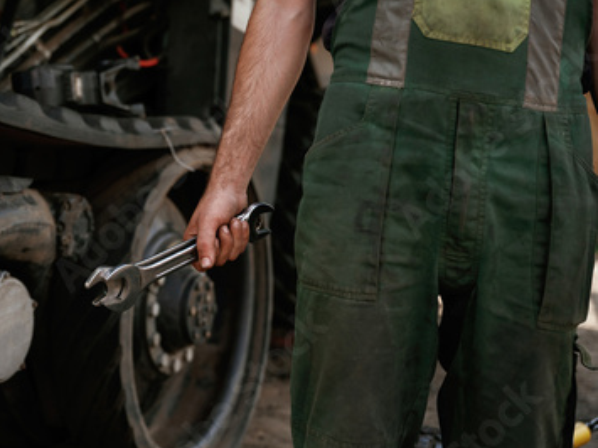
distance camera to the point at 541,12: 1.60m
sensor-to-open-end wrench seen at 160,265 distance: 1.61m
the point at 379,396 camera depth: 1.58m
sensor-to-point at 528,361 distance: 1.57m
